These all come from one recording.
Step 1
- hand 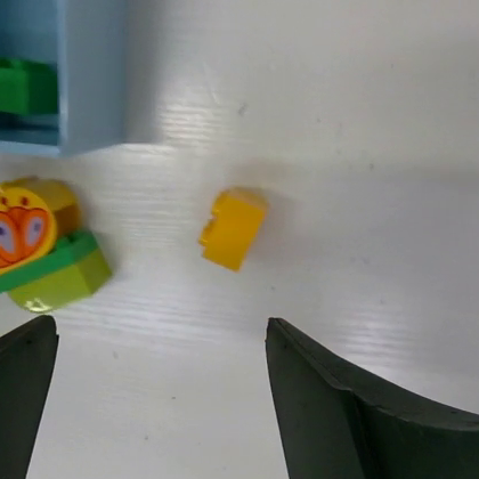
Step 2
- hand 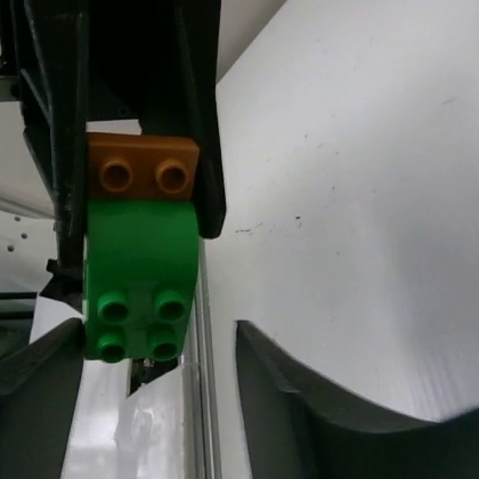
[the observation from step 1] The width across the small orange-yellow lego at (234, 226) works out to 0.9 inches.
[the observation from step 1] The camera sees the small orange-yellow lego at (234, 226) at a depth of 8.1 inches.
